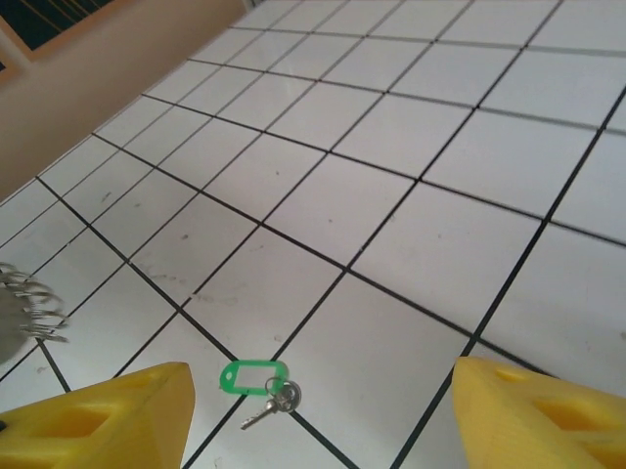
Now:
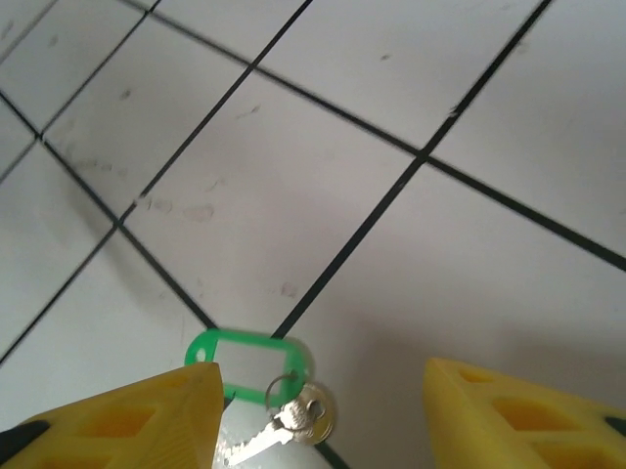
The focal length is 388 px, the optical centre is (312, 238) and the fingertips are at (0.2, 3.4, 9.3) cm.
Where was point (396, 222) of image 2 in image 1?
[339, 296]
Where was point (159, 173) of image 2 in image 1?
[205, 281]
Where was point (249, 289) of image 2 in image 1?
[257, 339]
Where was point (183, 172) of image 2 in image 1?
[219, 280]
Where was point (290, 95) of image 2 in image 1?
[281, 239]
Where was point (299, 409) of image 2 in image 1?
[282, 394]
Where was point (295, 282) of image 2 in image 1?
[281, 334]
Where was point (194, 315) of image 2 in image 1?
[224, 355]
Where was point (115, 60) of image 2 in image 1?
[178, 217]
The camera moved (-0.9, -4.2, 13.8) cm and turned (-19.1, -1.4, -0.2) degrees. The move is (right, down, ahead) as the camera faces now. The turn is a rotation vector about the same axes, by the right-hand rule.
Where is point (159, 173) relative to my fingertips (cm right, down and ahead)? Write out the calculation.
Match in image 1: (205, 281)
Lens distortion: small
With the camera's turn undone = (205, 281) rotated by (19.1, 1.4, 0.2) degrees = (213, 150)
Disparity in x = 213 − 159 = 54 px
Pixels from centre = 213 − 312 = -99 px
Depth = (focal length × move right − pixels from centre × move ahead) / disparity = (388 × (-0.9) − (-99) × 13.8) / 54 = (-349.2 − (-1366.2)) / 54 = 1017 / 54 = 18.8 cm
Right of the camera = (x − centre x) × depth / focal length = (159 − 312) × 18.8 / 388 = -7.4 cm
Down from the camera = (y − centre y) × depth / focal length = (173 − 238) × 18.8 / 388 = -3.1 cm
Offset = (right, down, depth) − fingertips = (-7.4, -3.1, 18.8) − (0.2, 3.4, 9.3) = (-7.6, -6.5, 9.5) cm
Between the fingers? no
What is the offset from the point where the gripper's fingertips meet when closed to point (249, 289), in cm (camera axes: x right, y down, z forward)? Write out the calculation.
Match in image 1: (257, 339)
Lens distortion: small
With the camera's turn undone = (257, 339) rotated by (19.1, 1.4, 0.2) degrees = (268, 207)
Disparity in y = 207 − 289 = -82 px
Pixels from centre = 207 − 238 = -31 px
Depth = (focal length × move down − pixels from centre × move ahead) / disparity = (388 × (-4.2) − (-31) × 13.8) / (-82) = (-1629.6 − (-427.8)) / (-82) = -1201.8 / (-82) = 14.7 cm
Right of the camera = (x − centre x) × depth / focal length = (249 − 312) × 14.7 / 388 = -2.4 cm
Down from the camera = (y − centre y) × depth / focal length = (289 − 238) × 14.7 / 388 = 1.9 cm
Offset = (right, down, depth) − fingertips = (-2.4, 1.9, 14.7) − (0.2, 3.4, 9.3) = (-2.6, -1.5, 5.4) cm
Between the fingers? no
